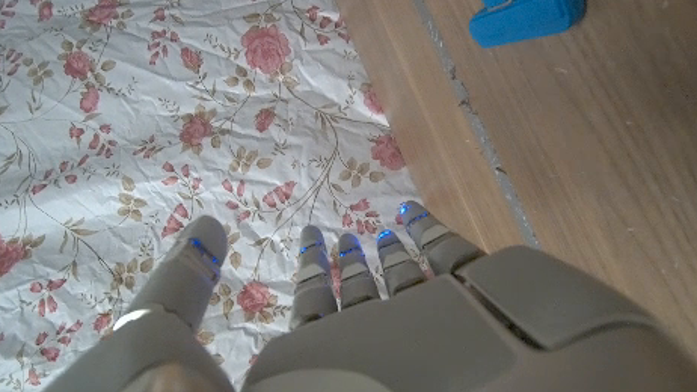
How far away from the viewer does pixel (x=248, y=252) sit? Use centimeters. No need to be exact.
Roughly 51 centimeters.
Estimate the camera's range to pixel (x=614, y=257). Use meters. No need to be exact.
I'd say 0.19 meters.
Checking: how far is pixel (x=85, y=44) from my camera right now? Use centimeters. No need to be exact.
Roughly 61 centimeters from the viewpoint.
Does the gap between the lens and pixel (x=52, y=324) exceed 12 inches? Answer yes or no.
Yes.
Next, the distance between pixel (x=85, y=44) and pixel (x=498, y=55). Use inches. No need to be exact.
Around 27 inches, point to point.
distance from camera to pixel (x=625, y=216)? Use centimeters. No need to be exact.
It's 17 centimeters away.
